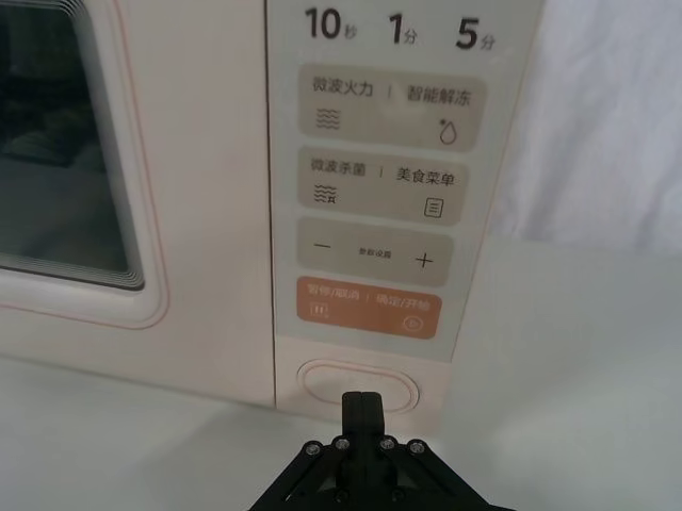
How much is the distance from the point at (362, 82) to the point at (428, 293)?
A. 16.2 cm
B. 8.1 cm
B
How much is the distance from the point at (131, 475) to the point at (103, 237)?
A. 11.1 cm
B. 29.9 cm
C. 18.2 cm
A
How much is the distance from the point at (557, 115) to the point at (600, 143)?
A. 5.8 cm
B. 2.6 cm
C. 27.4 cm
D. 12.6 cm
A
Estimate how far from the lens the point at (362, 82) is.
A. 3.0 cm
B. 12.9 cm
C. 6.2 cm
B
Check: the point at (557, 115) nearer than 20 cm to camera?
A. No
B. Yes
A
